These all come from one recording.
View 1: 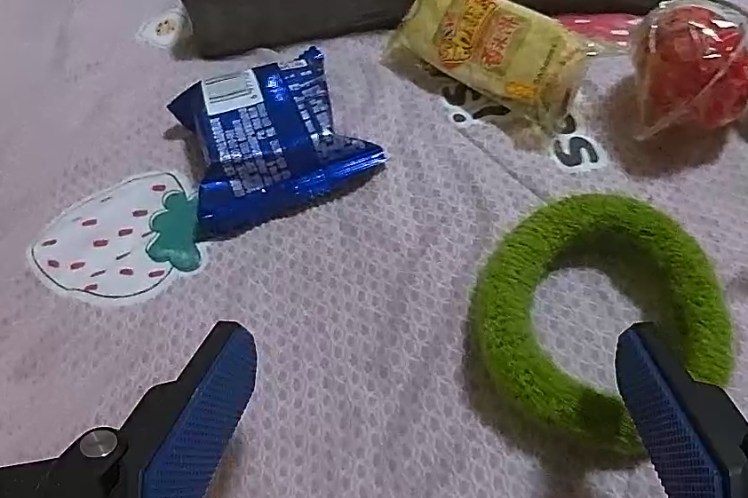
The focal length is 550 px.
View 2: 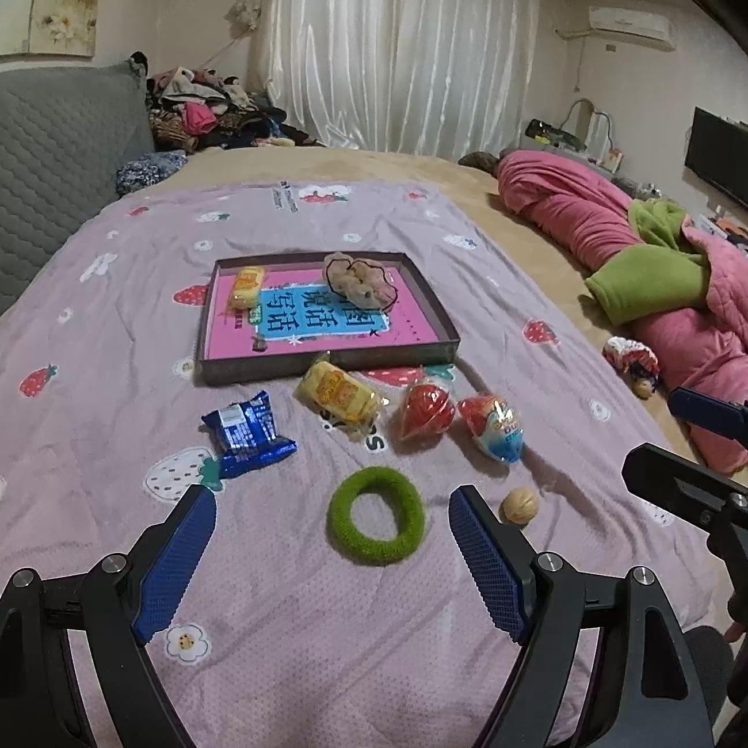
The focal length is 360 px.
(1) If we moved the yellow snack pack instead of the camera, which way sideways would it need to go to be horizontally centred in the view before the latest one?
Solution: left
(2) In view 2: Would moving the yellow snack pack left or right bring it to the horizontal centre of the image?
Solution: right
